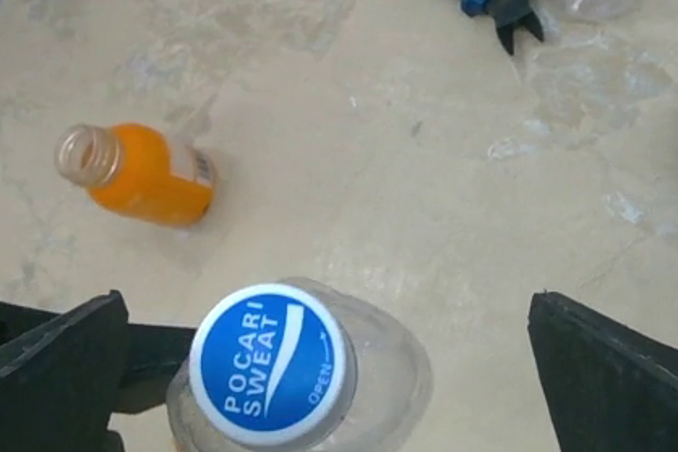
If a reach ended at the blue-white cap @ [271, 375] instead of the orange bottle @ [146, 177], which way must the arm go to fix it, right or left? Left.
Would the claim that the orange bottle @ [146, 177] is larger than the blue-white cap @ [271, 375] be incorrect for the real objects? No.
If you cut out the orange bottle @ [146, 177] and the blue-white cap @ [271, 375] and pasted them in a row keeping their left-to-right order, which would be leftmost, the blue-white cap @ [271, 375] or the orange bottle @ [146, 177]? The orange bottle.
Holding which one near the lens would let the robot see less of the scene, the orange bottle @ [146, 177] or the blue-white cap @ [271, 375]? The orange bottle.
